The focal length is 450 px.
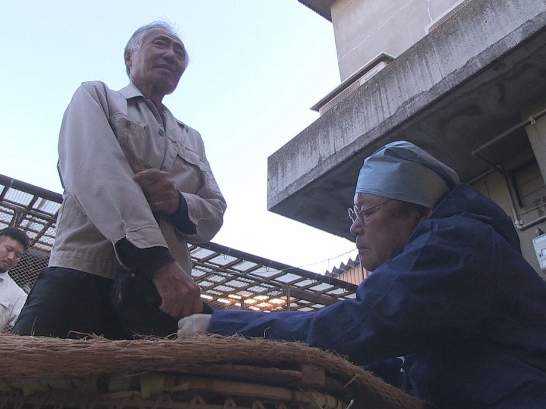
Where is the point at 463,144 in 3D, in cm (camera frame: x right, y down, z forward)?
(163, -51, 383)

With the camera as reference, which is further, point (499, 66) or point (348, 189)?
point (348, 189)

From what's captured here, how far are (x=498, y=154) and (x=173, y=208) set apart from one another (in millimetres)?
3426

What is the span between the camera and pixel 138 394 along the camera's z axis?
665 mm

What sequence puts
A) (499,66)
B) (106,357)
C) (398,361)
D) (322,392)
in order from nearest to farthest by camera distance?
(106,357)
(322,392)
(398,361)
(499,66)

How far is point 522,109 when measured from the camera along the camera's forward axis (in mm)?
3486

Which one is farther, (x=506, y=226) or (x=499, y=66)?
(x=499, y=66)

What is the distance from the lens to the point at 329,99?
587 cm

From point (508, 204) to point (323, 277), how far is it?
353 cm

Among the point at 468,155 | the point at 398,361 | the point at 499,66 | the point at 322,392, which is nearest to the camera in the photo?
the point at 322,392

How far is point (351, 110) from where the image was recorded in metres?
4.16

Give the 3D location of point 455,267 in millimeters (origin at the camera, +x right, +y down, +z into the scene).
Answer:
(373, 130, 913)

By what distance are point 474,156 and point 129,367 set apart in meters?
3.88

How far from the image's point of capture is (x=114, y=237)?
1.11m

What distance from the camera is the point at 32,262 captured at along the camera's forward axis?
533 centimetres

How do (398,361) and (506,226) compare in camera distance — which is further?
(398,361)

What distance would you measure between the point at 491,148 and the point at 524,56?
938 mm

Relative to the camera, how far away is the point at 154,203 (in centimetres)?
130

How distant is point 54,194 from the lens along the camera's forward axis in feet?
15.7

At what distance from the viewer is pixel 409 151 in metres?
1.34

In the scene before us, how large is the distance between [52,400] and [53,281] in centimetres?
59

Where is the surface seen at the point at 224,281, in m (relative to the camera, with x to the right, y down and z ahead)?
(-0.75, 1.20, 6.91)

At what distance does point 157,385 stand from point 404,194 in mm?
902
